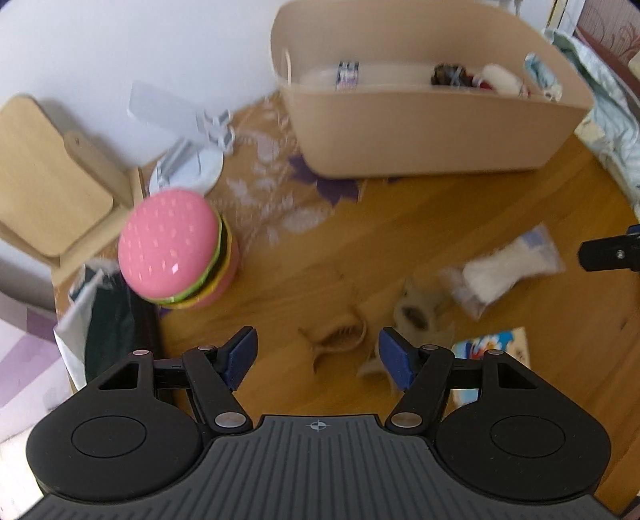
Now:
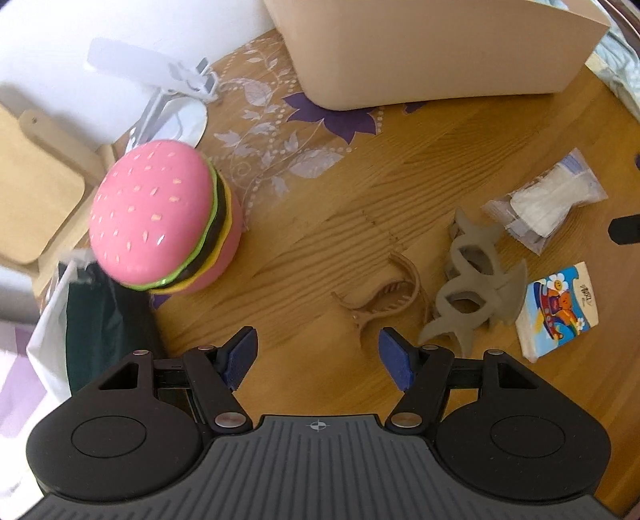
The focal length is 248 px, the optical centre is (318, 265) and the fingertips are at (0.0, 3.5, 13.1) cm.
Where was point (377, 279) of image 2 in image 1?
[335, 322]
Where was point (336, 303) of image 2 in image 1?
[300, 336]
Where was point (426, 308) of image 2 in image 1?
[369, 350]
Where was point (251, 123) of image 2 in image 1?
[258, 176]
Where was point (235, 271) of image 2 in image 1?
[228, 299]
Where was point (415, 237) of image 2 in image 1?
[372, 293]
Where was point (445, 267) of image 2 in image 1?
[392, 317]
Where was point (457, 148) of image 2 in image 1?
[424, 219]
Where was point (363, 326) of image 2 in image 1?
[316, 357]
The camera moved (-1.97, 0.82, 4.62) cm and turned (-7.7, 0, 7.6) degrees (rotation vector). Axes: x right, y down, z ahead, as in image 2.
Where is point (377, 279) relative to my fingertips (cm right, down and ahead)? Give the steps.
Same point in image 1: (335, 322)
Lens distortion: small
Without the rotation = (335, 322) rotated by (7.7, 0, -7.6) degrees = (340, 285)
Shift in x = 340 − 377 = -37 px
Pixels from centre = 340 − 318 = 22 px
Depth = (focal length × move right − pixels from centre × move ahead) ÷ shift = (248 × (-1.97) − 22 × 4.62) ÷ (-37) = (-488.56 − 101.64) ÷ (-37) = -590.2 ÷ (-37) = 16.0 cm
Right of the camera = (x − centre x) × depth ÷ focal length = (377 − 318) × 16.0 ÷ 248 = 3.8 cm
Down from the camera = (y − centre y) × depth ÷ focal length = (279 − 265) × 16.0 ÷ 248 = 0.9 cm
From the fingertips = (right, down, depth) − fingertips = (3.8, 0.9, 16.0) − (0.0, 3.5, 13.1) = (3.8, -2.6, 2.9) cm
Between the fingers? no
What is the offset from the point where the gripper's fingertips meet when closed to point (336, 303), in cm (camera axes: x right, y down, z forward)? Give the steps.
Same point in image 1: (300, 336)
Lens distortion: small
Without the rotation = (300, 336) rotated by (7.7, 0, -7.6) degrees = (308, 303)
Shift in x = 308 − 336 = -28 px
Pixels from centre = 308 − 318 = -10 px
Depth = (focal length × move right − pixels from centre × move ahead) ÷ shift = (248 × (-1.97) − (-10) × 4.62) ÷ (-28) = (-488.56 − (-46.2)) ÷ (-28) = -442.36 ÷ (-28) = 15.8 cm
Right of the camera = (x − centre x) × depth ÷ focal length = (336 − 318) × 15.8 ÷ 248 = 1.1 cm
Down from the camera = (y − centre y) × depth ÷ focal length = (303 − 265) × 15.8 ÷ 248 = 2.4 cm
From the fingertips = (right, down, depth) − fingertips = (1.1, 2.4, 15.8) − (0.0, 3.5, 13.1) = (1.1, -1.1, 2.7) cm
Between the fingers? no
